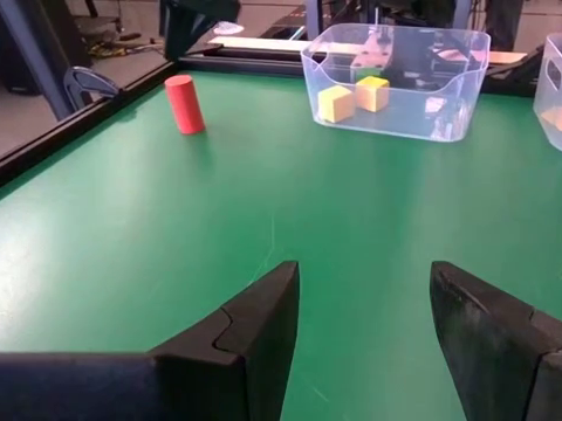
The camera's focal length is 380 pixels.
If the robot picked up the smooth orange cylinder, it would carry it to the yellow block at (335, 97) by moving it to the right in the frame.
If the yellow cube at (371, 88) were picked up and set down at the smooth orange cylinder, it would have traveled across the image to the left.
